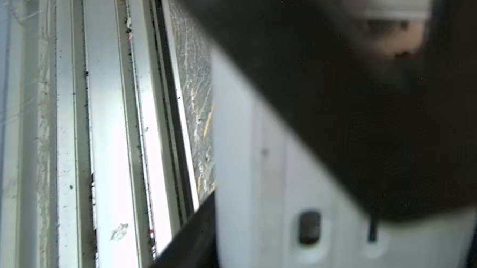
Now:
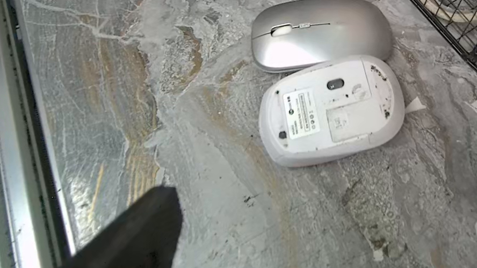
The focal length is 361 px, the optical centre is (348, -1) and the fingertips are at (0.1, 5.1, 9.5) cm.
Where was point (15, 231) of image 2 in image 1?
[143, 127]
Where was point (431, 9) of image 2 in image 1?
out of view
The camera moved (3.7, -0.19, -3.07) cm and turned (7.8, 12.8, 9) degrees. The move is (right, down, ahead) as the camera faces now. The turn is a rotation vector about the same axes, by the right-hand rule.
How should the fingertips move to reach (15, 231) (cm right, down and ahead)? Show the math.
In image 1: (143, 127)
Lens distortion: small, but non-square pixels can throw off triangulation
Depth ~ 21.0 cm
Right of the camera ~ -19.4 cm
Down from the camera ~ 12.6 cm
Offset = (right, down, depth) - fingertips = (-19.4, 12.6, 21.0) - (0.1, 5.1, 9.5) = (-19.5, 7.5, 11.5) cm
Between the fingers? no
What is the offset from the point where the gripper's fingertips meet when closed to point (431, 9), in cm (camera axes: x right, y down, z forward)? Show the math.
In image 1: out of view, so can't triangulate
Depth ~ 32.0 cm
Right of the camera = (x - centre x) * depth / focal length = (431 - 348) * 32.0 / 361 = 7.4 cm
Down from the camera = (y - centre y) * depth / focal length = (9 - (-1)) * 32.0 / 361 = 0.9 cm
Offset = (right, down, depth) - fingertips = (7.4, 0.9, 32.0) - (0.1, 5.1, 9.5) = (7.3, -4.2, 22.5) cm
Between the fingers? no
